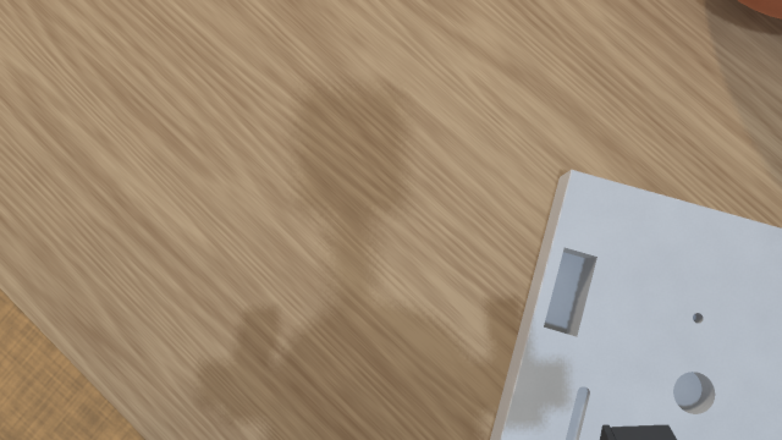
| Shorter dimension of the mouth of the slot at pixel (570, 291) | 1.4 centimeters |
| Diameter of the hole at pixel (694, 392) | 1.6 centimeters |
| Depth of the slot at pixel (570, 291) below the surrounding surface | 1.5 centimeters |
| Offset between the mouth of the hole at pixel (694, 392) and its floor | 1.0 centimeters |
